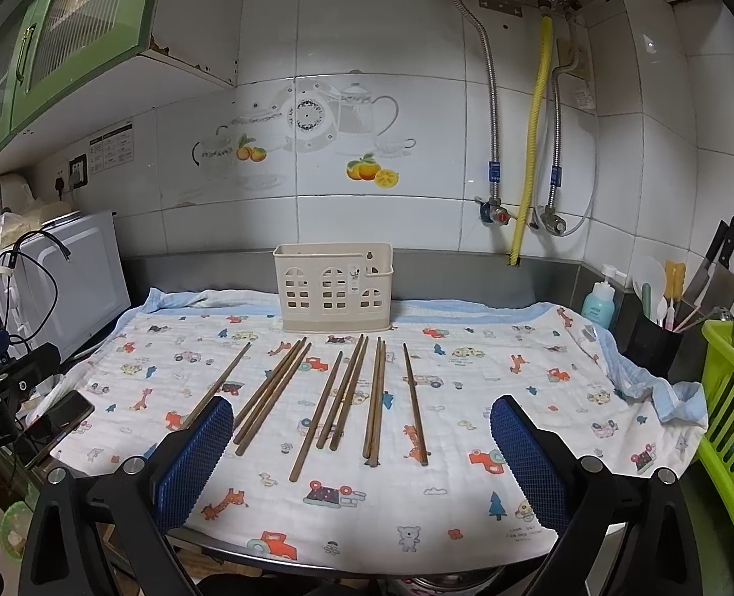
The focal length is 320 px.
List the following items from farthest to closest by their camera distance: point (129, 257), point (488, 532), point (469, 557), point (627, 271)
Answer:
point (129, 257) > point (627, 271) > point (488, 532) > point (469, 557)

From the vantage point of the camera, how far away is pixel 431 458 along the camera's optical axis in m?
0.303

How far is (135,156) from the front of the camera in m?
0.541

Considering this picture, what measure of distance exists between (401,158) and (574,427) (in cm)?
53.6

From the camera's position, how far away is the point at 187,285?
2.110 feet

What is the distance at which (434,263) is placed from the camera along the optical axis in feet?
2.058

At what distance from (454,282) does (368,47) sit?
1.688ft

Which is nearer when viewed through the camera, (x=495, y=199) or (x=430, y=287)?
(x=495, y=199)

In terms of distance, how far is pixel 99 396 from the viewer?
0.339 m

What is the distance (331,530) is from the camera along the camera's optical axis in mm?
223

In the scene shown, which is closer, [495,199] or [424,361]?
[424,361]

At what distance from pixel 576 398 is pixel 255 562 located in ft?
1.477

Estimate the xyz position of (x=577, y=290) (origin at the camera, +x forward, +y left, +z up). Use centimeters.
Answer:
(61.7, -48.8, 2.2)

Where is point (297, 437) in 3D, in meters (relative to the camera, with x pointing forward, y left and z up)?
(0.330, 0.079, -0.159)

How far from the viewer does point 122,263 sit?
24.38 inches

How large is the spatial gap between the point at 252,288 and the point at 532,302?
0.622 m

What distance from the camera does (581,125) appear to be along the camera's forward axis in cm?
50.1
